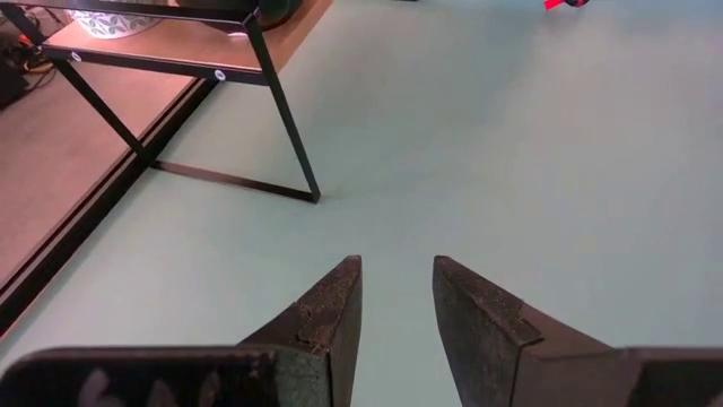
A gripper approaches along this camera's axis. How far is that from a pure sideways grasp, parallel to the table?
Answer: approx. 53 deg
